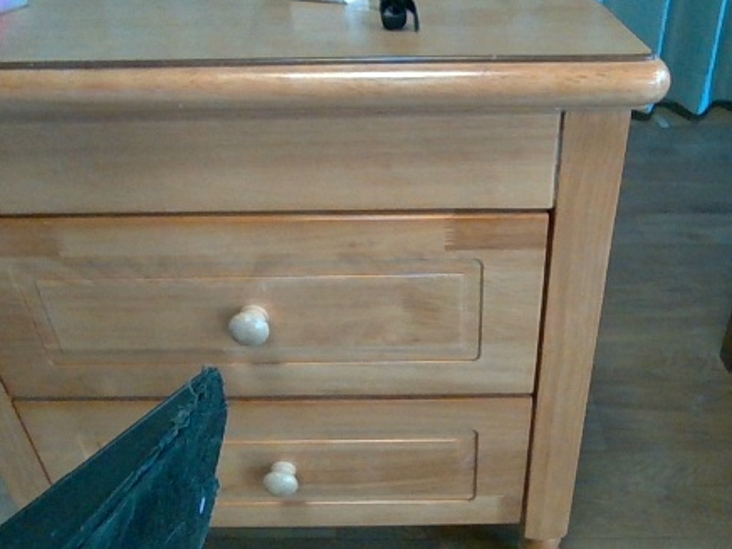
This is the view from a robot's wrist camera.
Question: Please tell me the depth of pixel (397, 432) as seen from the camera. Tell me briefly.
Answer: 50.1 centimeters or so.

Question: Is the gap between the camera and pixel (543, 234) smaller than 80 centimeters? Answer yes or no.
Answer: Yes

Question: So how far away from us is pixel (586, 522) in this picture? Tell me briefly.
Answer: It's roughly 67.0 centimeters from the lens.

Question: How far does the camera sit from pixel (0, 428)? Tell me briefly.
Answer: Around 52.5 centimeters.

